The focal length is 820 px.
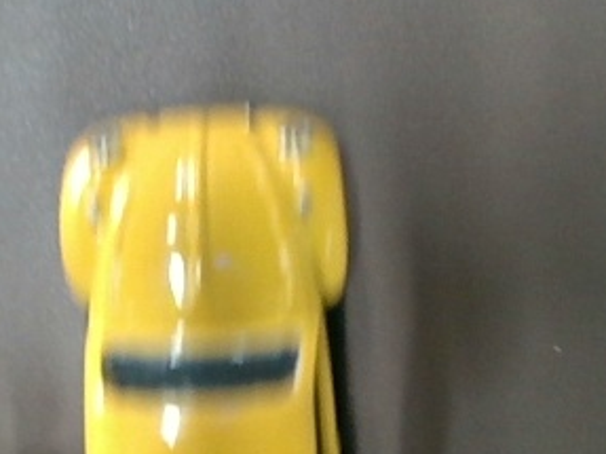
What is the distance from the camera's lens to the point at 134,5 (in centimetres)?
14.5

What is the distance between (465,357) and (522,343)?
0.036ft

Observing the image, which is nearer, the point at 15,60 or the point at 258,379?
the point at 258,379

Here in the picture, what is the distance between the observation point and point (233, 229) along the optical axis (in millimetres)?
127

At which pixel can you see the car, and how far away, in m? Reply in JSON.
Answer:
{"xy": [207, 385], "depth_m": 0.124}

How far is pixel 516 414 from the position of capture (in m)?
0.155

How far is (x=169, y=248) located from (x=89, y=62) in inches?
1.69

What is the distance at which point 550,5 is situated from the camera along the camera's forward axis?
0.146 metres

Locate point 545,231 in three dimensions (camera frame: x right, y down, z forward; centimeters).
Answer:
(4.4, 0.1, 15.1)

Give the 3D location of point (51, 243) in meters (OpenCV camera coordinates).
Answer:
(-0.046, 0.003, 0.150)

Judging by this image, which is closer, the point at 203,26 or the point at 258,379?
the point at 258,379

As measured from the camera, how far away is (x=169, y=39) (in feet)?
0.478

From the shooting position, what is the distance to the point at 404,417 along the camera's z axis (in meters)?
0.154

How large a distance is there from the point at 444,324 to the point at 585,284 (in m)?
0.027

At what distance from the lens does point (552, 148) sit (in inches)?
5.88

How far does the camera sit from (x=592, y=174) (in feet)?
0.492

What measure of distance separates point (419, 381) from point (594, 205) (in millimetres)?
45
